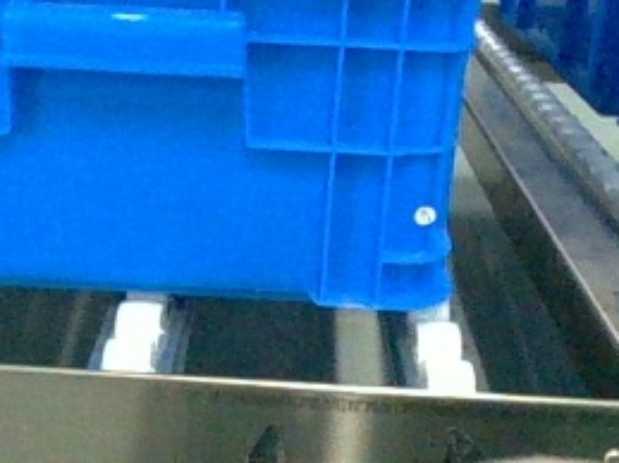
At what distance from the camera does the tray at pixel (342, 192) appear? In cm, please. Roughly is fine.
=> about 45 centimetres
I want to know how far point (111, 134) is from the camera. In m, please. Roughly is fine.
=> about 0.43 metres
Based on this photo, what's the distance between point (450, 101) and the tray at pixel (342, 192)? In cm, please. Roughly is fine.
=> about 6 centimetres
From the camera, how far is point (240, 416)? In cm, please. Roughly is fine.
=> about 38 centimetres
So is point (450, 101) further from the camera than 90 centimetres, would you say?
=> no
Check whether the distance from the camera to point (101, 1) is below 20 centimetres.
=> no
